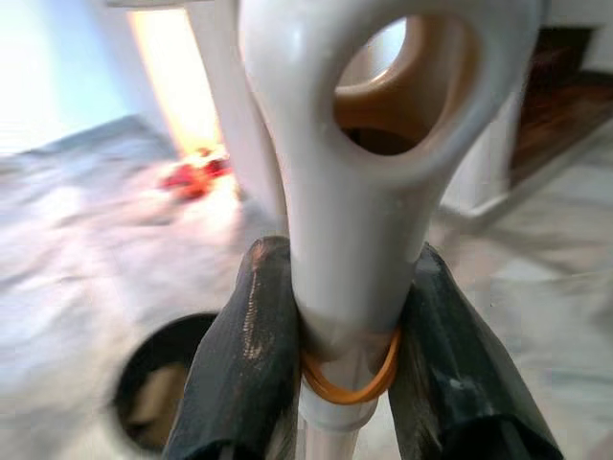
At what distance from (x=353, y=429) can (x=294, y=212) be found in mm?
74

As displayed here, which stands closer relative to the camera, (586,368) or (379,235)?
(379,235)

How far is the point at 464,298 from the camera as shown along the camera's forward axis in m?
0.07

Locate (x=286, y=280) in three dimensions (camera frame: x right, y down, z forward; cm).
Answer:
(-0.4, 0.9, 7.0)

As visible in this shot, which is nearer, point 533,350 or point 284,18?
point 284,18

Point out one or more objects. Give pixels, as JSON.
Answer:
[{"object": "cream handle", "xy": [354, 192]}]

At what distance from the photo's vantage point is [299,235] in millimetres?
62

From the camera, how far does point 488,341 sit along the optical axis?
0.06m

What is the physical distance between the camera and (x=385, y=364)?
0.07 metres

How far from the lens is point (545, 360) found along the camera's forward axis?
89.9 cm

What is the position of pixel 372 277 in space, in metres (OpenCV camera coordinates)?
(0.009, 0.008, 0.061)

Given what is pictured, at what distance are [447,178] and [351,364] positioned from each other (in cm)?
3.8

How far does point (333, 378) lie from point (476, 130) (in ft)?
0.17

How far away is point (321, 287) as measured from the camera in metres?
0.06

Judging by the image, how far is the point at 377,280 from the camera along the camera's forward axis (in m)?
0.06

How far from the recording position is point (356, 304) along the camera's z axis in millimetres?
64

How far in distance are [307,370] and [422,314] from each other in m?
0.03
